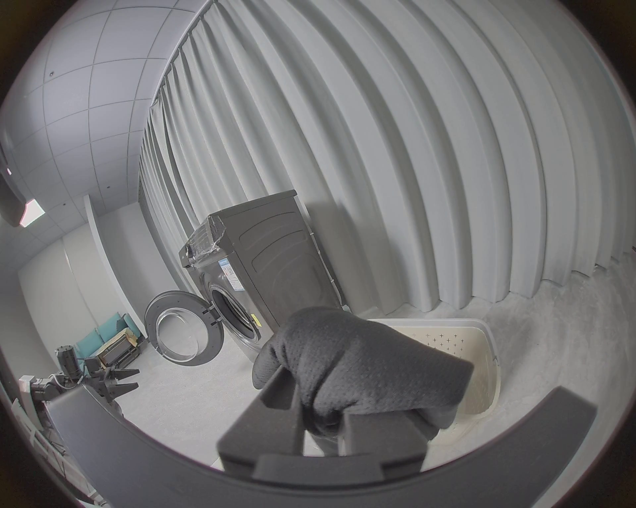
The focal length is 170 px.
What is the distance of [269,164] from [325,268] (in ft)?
2.208

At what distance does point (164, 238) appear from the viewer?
2131mm

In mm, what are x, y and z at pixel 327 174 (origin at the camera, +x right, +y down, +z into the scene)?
(44, -387, 796)

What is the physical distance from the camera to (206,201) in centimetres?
132.9

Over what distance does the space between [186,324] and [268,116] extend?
3.852 ft

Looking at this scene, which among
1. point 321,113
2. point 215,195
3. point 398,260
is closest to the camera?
point 321,113

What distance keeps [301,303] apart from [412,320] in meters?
0.393

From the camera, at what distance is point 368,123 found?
586 millimetres

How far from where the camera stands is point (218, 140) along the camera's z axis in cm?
103.4

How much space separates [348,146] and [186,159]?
1.490m

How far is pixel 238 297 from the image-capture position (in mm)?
532

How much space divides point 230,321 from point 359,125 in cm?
112.4

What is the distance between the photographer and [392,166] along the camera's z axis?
0.611m

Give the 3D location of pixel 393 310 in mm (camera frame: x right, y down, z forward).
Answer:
(443, 339, 951)

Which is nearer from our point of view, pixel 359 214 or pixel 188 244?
pixel 188 244

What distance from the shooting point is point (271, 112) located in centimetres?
73.2

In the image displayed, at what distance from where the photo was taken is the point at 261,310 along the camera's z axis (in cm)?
50.4

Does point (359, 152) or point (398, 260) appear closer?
point (359, 152)

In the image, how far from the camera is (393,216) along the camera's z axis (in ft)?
2.468

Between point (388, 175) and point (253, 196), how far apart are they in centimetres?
82.5

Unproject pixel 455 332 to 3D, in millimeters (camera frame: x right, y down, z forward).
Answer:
(369, 215, 364)

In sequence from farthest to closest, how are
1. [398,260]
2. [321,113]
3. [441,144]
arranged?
[398,260], [321,113], [441,144]

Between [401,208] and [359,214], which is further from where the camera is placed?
[359,214]
